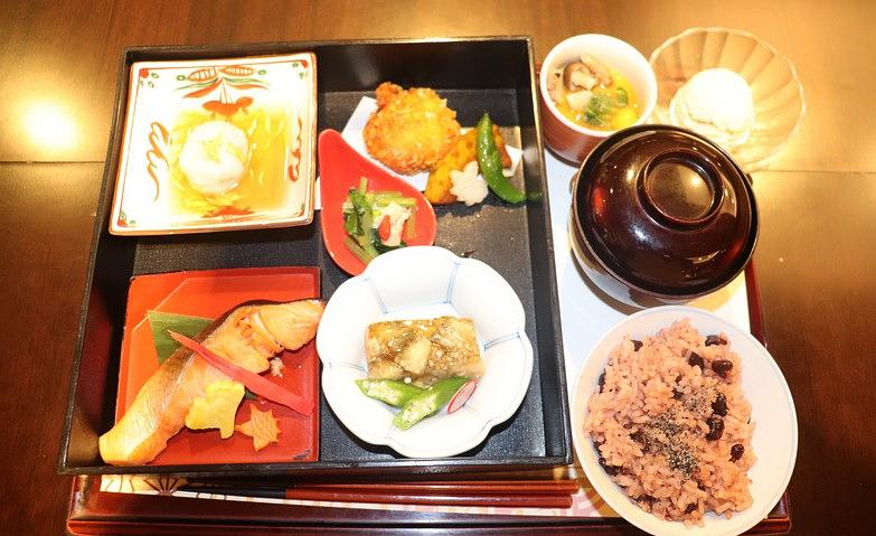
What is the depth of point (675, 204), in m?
0.35
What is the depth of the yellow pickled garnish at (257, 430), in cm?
38.5
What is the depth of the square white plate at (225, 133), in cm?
43.1
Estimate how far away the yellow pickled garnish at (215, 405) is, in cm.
38.0
